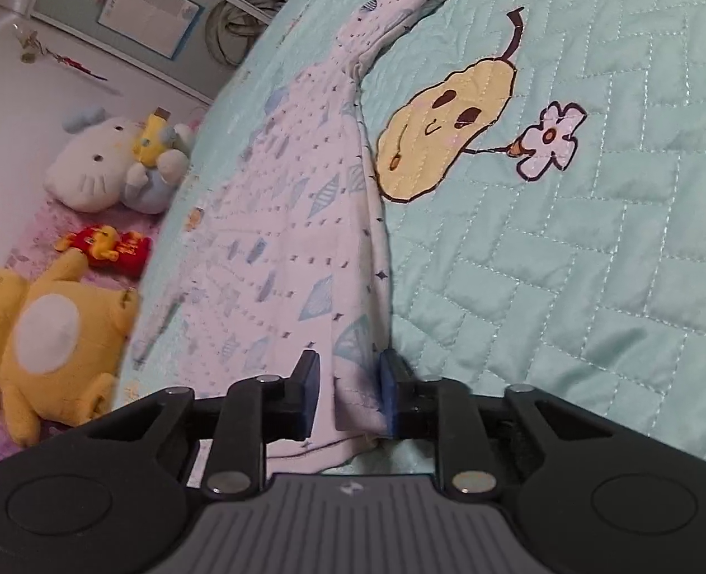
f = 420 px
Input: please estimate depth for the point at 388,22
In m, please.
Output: The camera sees the point at 388,22 at a depth of 0.28 m.
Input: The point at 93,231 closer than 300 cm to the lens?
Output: Yes
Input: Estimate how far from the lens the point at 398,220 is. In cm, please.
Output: Seen from the camera, the point at 398,220 lies at a depth of 19 cm.
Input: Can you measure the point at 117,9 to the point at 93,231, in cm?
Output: A string stretched from the point at 117,9 to the point at 93,231 would measure 168 cm.
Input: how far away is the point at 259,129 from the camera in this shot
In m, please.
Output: The camera sees the point at 259,129 at a depth of 0.53 m.
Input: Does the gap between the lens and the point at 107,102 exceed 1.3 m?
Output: Yes
